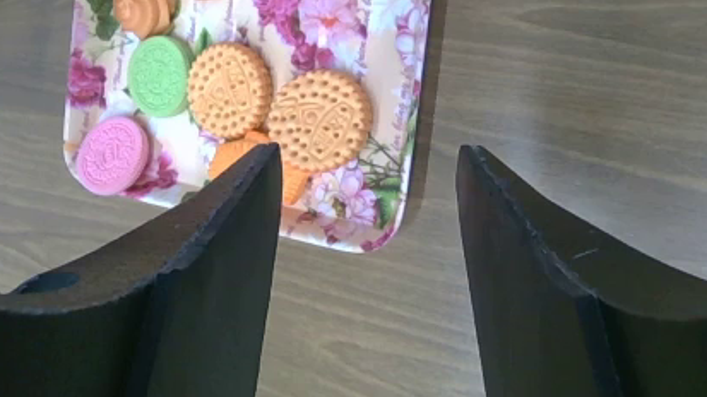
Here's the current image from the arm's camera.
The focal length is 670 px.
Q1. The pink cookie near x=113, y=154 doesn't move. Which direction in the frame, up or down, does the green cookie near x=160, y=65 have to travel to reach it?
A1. Down

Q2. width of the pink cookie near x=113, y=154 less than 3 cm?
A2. No

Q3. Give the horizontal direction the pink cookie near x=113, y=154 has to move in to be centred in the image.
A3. Right

